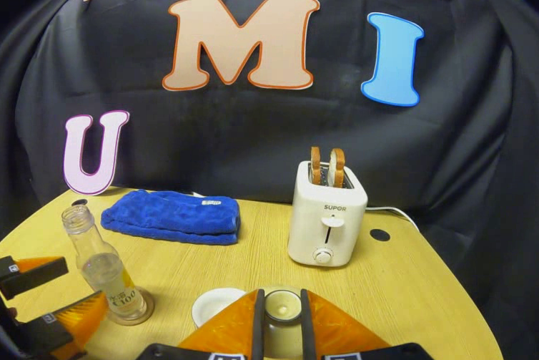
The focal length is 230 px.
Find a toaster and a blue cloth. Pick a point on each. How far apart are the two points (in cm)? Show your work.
Toaster: at (329, 207), depth ~ 37.2 cm
Blue cloth: at (160, 215), depth ~ 49.4 cm
Offset in the image plane ~ 37.2 cm
Depth offset = 49.4 - 37.2 = 12.2 cm
Total distance = sqrt(offset in the image plane**2 + depth offset**2) = sqrt(37.2**2 + 12.2**2) = 39.1 cm
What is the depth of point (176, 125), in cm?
58.1
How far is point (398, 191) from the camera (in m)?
0.62
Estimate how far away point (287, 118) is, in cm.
57.1
